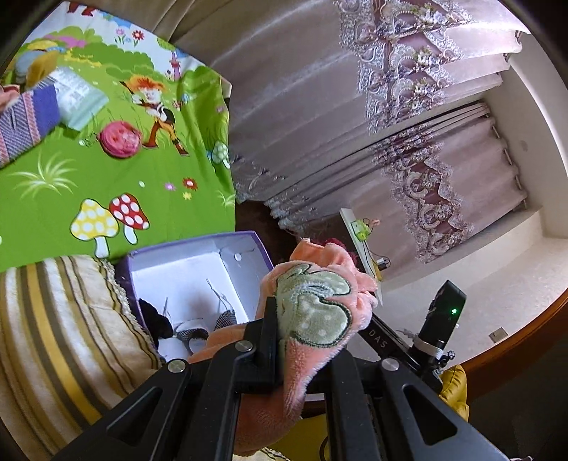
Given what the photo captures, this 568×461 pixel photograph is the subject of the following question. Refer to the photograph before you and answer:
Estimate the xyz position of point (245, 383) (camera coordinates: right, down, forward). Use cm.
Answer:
(-1.2, 4.9, 6.5)

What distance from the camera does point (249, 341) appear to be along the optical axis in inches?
3.26

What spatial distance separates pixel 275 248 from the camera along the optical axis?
6.037 feet

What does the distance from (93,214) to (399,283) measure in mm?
1695

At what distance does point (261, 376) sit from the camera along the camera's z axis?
0.068 meters

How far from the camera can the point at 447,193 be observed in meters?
1.383

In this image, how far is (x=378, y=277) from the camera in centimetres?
155.9

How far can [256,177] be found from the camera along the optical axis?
3.896 ft

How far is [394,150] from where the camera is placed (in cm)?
140.8

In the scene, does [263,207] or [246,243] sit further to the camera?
[263,207]

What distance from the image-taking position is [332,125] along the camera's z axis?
3.031 ft

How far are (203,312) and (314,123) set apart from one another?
88.6cm

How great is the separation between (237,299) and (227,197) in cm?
23.8

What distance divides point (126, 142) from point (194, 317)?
0.327 m

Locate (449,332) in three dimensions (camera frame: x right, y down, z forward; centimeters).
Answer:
(15.4, 7.9, 14.3)

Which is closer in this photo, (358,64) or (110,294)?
(110,294)

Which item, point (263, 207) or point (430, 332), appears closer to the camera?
point (430, 332)

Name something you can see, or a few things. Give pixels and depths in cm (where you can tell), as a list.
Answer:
- box (199, 270): 44.0 cm
- green cartoon play mat (117, 170): 22.9 cm
- pink towel (320, 312): 8.4 cm
- striped cushion (60, 326)
